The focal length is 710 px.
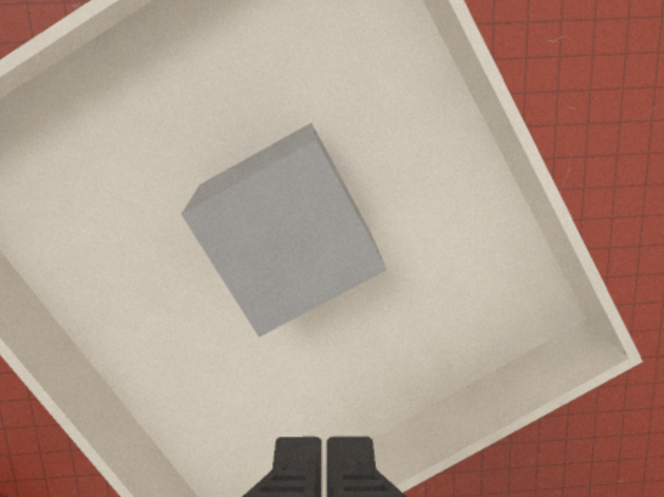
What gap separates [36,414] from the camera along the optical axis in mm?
353

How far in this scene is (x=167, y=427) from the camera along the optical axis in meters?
0.356

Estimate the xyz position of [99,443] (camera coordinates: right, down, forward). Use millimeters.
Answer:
(-103, 86, 312)

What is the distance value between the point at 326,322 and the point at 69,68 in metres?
0.162

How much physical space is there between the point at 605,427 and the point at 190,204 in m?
0.251

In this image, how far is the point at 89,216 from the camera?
32.4 centimetres

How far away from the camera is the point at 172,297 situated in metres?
0.337

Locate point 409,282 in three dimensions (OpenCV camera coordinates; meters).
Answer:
(0.038, 0.017, 0.342)

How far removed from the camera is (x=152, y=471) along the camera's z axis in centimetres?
34.0

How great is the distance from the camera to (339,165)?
324 mm

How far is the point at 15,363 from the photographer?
0.957 ft

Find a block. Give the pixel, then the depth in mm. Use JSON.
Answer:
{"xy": [283, 231], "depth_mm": 271}

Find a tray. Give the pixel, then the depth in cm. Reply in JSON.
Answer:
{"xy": [195, 95], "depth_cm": 31.1}

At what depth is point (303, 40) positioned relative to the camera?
0.308 metres
